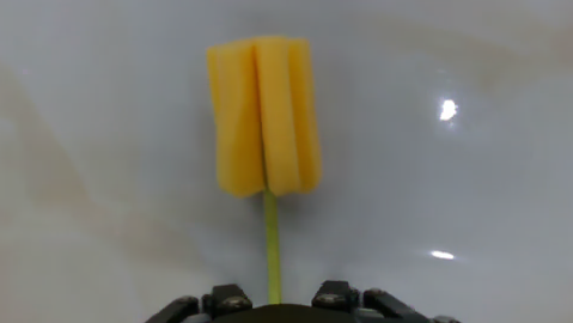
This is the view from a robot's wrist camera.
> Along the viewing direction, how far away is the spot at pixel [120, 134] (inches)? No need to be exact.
The spot at pixel [120, 134] sits about 11 inches away.
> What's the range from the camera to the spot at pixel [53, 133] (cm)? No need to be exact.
28 centimetres.
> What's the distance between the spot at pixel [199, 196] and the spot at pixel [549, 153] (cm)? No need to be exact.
About 18 centimetres apart.
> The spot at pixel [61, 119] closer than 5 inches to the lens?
Nope.
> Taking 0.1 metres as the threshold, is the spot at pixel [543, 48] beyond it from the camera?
Yep.
